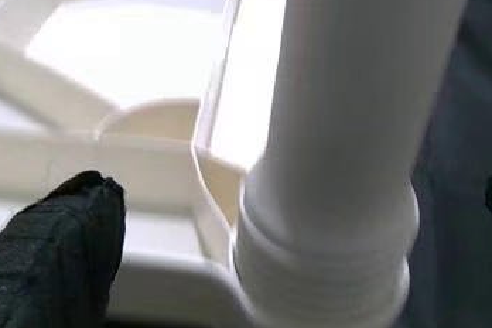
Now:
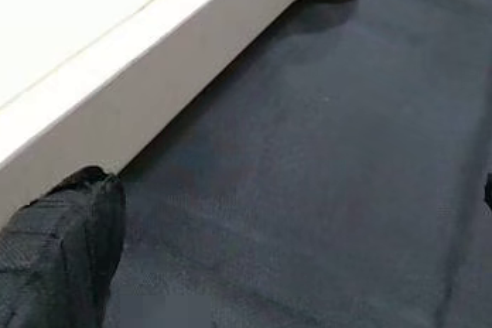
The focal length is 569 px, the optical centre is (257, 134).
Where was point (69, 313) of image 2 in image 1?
on the gripper
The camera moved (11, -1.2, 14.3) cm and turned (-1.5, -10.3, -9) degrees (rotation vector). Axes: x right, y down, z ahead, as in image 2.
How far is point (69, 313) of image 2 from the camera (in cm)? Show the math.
In image 1: it moves with the camera, so can't triangulate
Depth ≈ 7.7 cm
